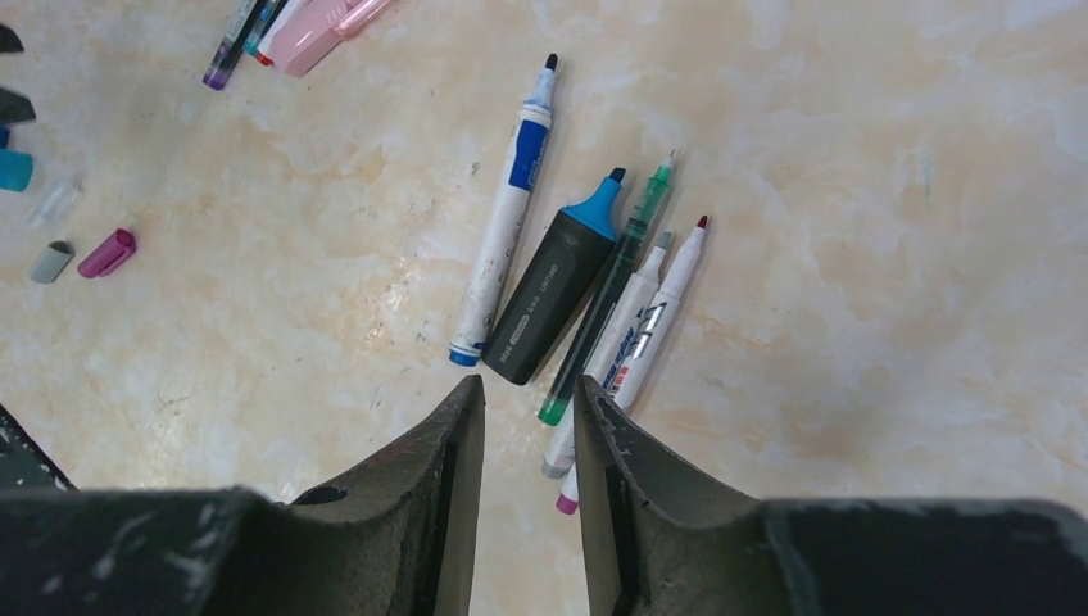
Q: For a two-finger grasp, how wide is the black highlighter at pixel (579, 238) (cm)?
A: 2.6 centimeters
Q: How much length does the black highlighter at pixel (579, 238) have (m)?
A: 0.099 meters
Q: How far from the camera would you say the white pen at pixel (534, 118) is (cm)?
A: 23.2 centimeters
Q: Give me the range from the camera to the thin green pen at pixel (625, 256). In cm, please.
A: 22.4 centimeters
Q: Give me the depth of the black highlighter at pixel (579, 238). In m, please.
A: 0.223 meters
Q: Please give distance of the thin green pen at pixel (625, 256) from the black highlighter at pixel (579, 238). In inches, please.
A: 0.8 inches
